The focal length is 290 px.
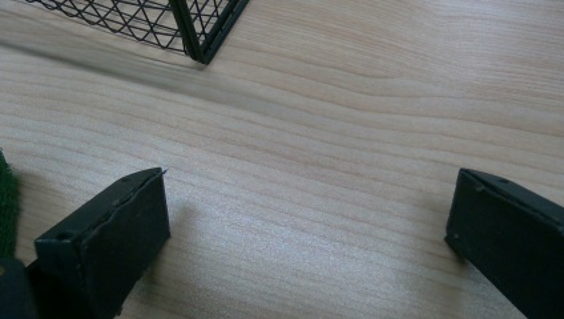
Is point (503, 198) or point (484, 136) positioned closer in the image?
point (503, 198)

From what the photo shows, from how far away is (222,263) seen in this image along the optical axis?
0.092 m

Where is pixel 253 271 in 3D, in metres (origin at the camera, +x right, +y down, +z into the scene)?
(-0.009, 0.035, 0.091)

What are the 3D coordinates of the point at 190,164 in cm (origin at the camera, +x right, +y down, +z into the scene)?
(-3.4, 0.1, 10.8)

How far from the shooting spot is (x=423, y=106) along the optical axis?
0.387ft

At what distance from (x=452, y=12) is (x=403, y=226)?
0.116 metres

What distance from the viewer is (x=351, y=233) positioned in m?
0.096

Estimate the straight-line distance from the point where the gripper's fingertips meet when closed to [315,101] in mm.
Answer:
34

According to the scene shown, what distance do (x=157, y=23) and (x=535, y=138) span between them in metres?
0.173

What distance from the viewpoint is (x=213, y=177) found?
0.105 metres

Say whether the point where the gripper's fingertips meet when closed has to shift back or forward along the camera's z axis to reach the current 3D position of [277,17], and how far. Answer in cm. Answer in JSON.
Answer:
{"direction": "forward", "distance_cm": 3.0}

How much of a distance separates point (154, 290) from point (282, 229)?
44 mm

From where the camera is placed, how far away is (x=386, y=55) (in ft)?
0.430

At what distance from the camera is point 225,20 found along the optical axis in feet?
0.459

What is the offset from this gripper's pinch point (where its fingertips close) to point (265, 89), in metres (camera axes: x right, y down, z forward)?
(-0.016, -0.038, 0.010)

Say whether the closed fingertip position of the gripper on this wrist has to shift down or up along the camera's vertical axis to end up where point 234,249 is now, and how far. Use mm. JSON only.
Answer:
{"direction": "down", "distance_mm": 21}

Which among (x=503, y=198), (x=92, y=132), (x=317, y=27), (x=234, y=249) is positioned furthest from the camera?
(x=317, y=27)

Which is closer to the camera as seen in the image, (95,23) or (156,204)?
(156,204)

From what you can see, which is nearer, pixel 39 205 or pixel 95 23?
pixel 39 205

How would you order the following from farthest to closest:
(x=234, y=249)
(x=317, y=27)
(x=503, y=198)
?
(x=317, y=27) → (x=234, y=249) → (x=503, y=198)

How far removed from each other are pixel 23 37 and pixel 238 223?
14.2cm

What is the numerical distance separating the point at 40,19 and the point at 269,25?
0.377 ft

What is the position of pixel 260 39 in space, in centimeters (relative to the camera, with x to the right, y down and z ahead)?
(-1.0, -5.7, 13.6)

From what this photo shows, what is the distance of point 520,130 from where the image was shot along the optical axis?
113 mm

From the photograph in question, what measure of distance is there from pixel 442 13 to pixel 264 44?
3.59 inches

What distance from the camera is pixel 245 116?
0.383ft

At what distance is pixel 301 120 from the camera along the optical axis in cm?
11.6
